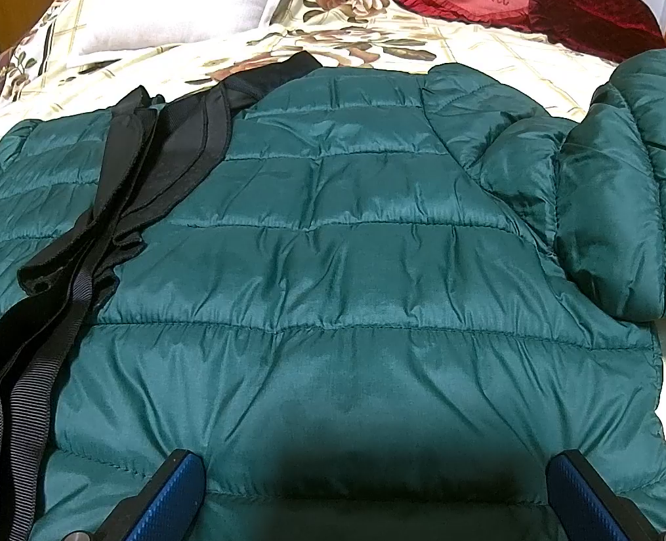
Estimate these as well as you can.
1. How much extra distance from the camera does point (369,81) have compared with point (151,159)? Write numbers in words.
Five centimetres.
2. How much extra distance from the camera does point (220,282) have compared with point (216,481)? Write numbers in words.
Four centimetres.
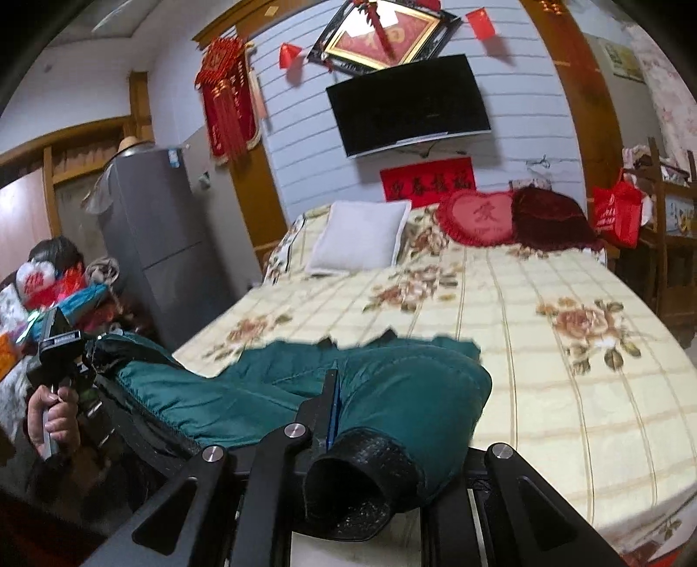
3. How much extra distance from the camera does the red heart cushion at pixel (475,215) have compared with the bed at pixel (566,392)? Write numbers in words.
Eighty-two centimetres.
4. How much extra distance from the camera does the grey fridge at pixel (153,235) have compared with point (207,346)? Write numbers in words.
Forty-one centimetres.
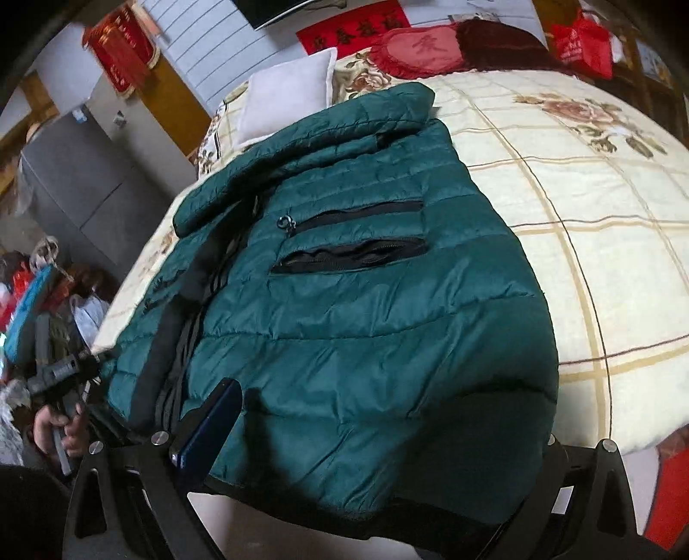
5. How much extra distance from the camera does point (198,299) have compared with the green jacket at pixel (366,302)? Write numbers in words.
Seven centimetres.
